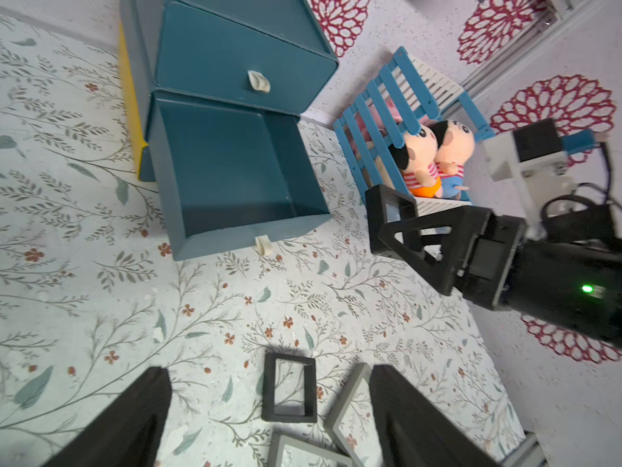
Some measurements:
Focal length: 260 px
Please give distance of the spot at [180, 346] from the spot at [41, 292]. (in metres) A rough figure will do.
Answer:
approx 0.15 m
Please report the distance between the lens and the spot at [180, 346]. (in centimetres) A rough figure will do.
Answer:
Estimated at 28 cm.
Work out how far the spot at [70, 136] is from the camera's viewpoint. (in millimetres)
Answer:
I'd say 292 mm.
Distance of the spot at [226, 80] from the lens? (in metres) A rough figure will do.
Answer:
0.25 m from the camera.
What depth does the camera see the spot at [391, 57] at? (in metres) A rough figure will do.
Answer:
I'd estimate 0.60 m.
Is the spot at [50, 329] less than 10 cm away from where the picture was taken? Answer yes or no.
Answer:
No
